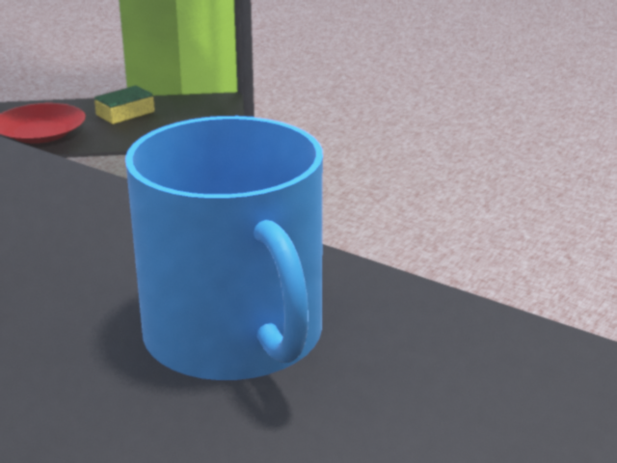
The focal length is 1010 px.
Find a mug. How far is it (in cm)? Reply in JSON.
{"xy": [228, 244], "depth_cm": 43.1}
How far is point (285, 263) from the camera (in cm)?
41.0
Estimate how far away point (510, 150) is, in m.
2.319
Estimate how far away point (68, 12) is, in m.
3.290
